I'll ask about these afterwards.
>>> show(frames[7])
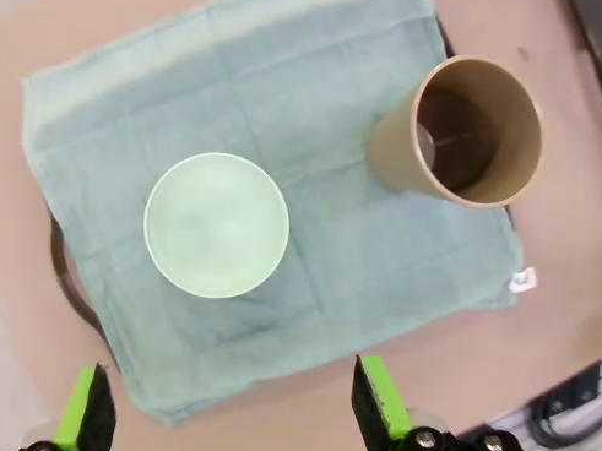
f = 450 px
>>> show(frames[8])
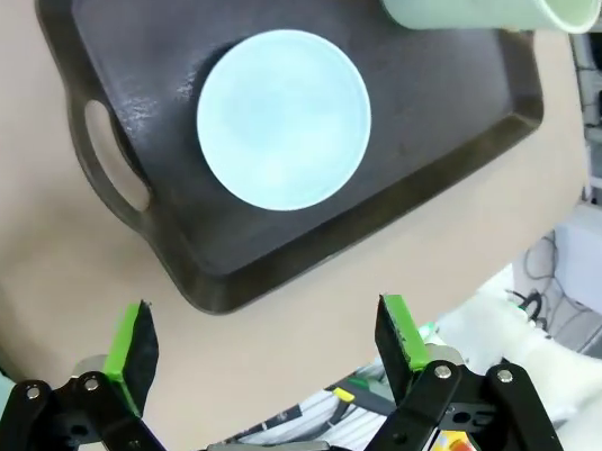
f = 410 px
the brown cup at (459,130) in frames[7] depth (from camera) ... 34.5 centimetres
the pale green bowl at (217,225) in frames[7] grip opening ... 12.0 centimetres
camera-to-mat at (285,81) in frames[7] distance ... 37.5 centimetres
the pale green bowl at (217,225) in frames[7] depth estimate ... 39.3 centimetres
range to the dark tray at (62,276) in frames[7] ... 38.4 centimetres
